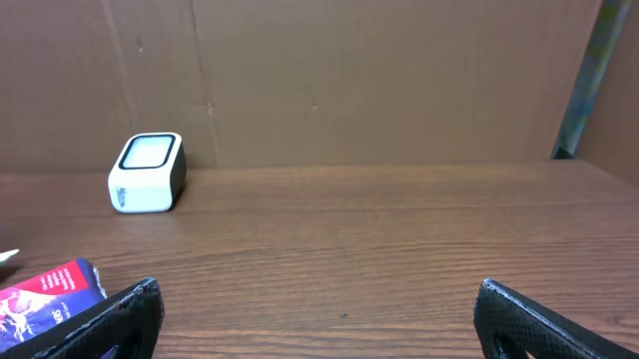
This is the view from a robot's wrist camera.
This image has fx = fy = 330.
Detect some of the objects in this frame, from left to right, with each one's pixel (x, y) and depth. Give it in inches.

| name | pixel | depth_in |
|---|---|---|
| purple and pink packet | [29, 308] | 9.9 |
| white cube device | [149, 174] | 18.7 |

